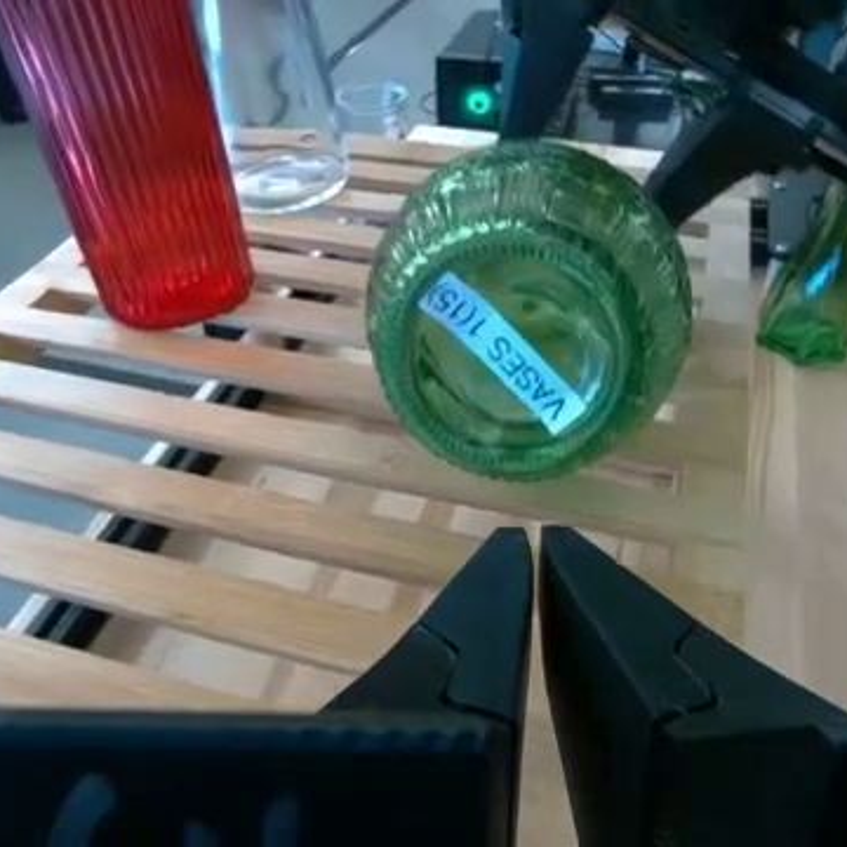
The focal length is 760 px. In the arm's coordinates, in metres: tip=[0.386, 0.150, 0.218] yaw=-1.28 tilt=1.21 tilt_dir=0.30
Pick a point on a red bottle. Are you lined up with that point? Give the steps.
Red bottle: at (102, 55)
Where the gripper would land if it went straight down: (532, 755)
Offset right in the image ≈ -0.105 m
Offset up in the image ≈ 0.143 m
Image right, in the arm's axes = (cos(yaw), sin(yaw)) = (cos(-1.28), sin(-1.28)) = (0.287, -0.958)
Image up, in the arm's axes = (-sin(yaw), cos(yaw)) = (0.958, 0.287)
Move = offset right × image right + offset up × image up = -0.105 × (0.287, -0.958) + 0.143 × (0.958, 0.287) = (0.107, 0.142) m
New position = tip + move = (0.386, 0.150) + (0.107, 0.142) = (0.493, 0.292) m
Length of the move = √(0.107² + 0.142²) = 0.178 m
Lined up (within 0.02 m)? 0.178 ≥ 0.02, so no
